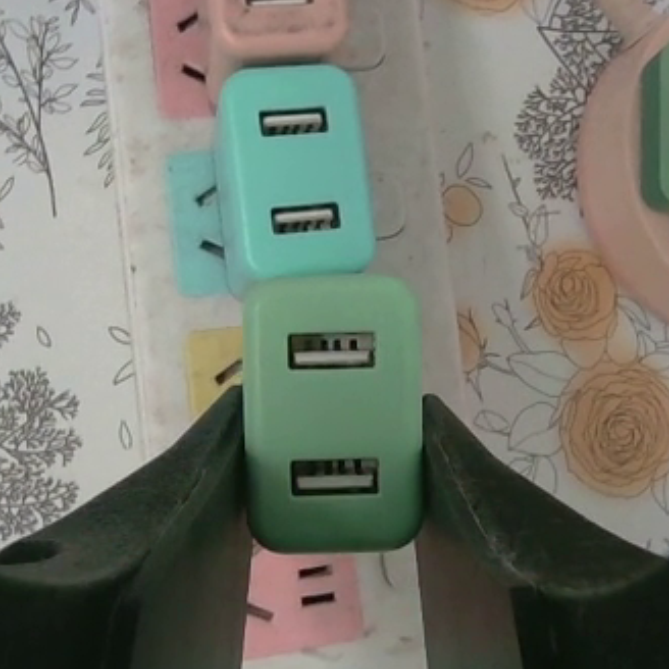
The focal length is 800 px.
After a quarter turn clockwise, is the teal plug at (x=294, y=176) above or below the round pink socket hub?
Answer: above
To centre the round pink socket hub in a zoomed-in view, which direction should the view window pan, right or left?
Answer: right
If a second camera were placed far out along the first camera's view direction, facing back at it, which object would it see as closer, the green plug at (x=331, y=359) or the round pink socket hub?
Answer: the round pink socket hub
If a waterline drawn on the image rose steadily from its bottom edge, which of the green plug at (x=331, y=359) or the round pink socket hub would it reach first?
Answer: the green plug
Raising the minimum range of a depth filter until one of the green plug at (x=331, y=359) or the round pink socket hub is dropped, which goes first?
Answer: the green plug
